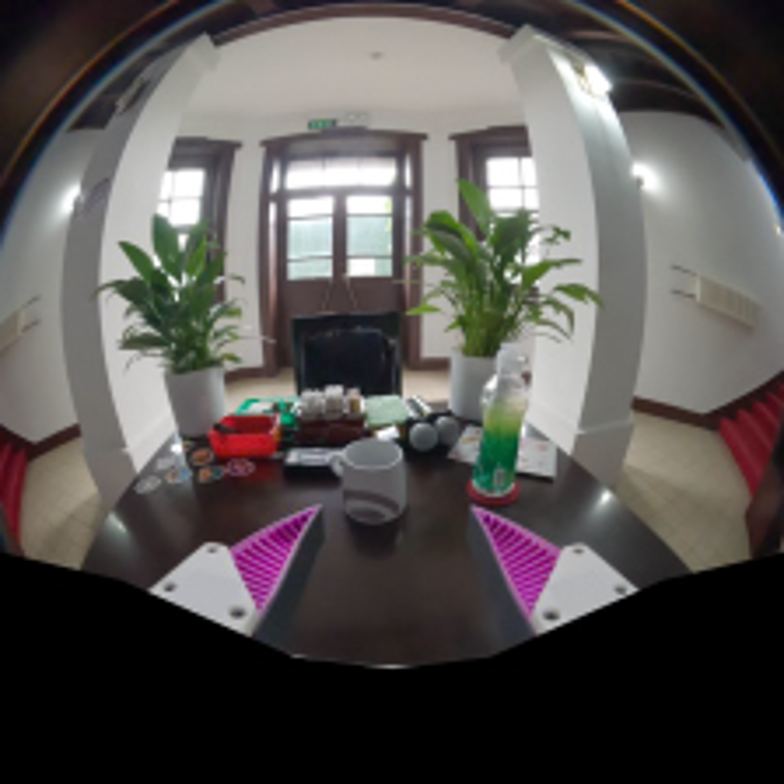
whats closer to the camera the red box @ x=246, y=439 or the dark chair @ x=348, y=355 red box
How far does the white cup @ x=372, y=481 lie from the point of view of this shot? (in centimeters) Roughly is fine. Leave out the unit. 38
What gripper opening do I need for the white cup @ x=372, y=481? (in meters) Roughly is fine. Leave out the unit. 0.08
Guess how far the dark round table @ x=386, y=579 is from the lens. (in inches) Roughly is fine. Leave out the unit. 12
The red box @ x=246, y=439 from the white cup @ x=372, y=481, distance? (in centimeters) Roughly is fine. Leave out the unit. 30
